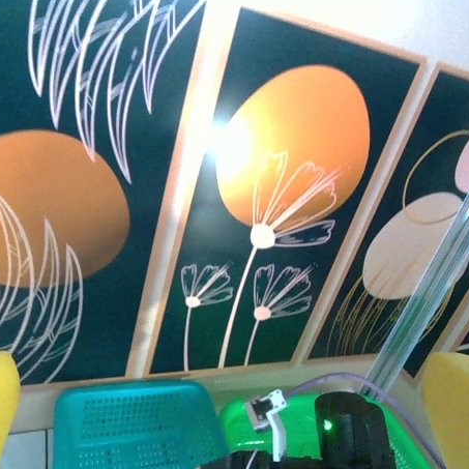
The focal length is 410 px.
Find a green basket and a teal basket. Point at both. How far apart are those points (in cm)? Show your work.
Green basket: pixel (299, 421), depth ≈ 80.5 cm
Teal basket: pixel (140, 424), depth ≈ 73.5 cm
Gap in the image plane ≈ 30.4 cm
Depth gap = 80.5 - 73.5 = 7.0 cm
Distance = √(gap in the image plane² + depth gap²) = √(30.4² + 7.0²) = 31.2 cm
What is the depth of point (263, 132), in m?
0.580
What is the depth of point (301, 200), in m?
0.663
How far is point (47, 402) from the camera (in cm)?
68.6
